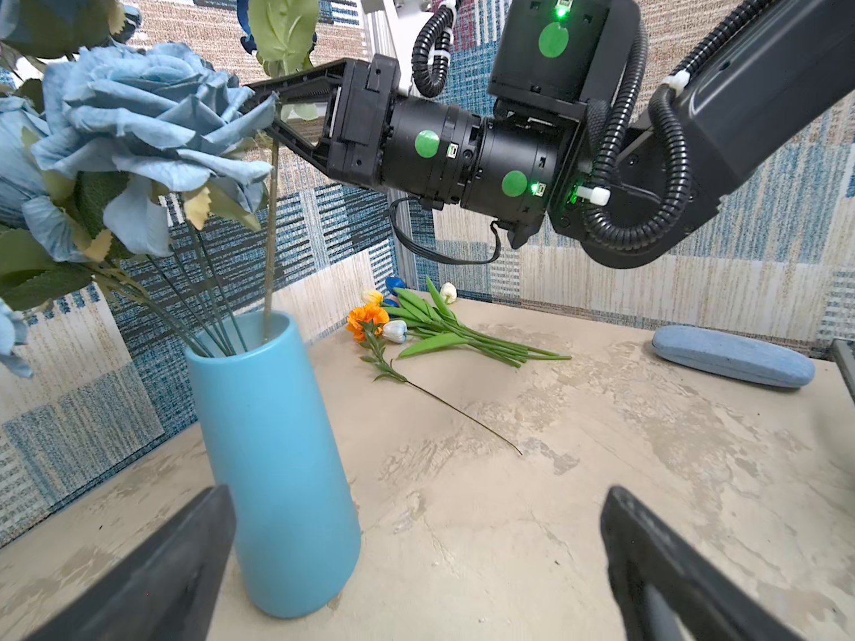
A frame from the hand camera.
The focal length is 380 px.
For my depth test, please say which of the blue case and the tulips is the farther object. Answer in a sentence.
Between the tulips and the blue case, the one that lies farther from the camera is the tulips.
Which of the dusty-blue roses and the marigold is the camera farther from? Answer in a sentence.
Out of the dusty-blue roses and the marigold, the one further from the camera is the marigold.
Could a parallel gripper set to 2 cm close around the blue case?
No.
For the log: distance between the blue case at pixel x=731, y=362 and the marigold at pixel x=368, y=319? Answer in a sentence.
The distance of the blue case from the marigold is about 51.9 cm.
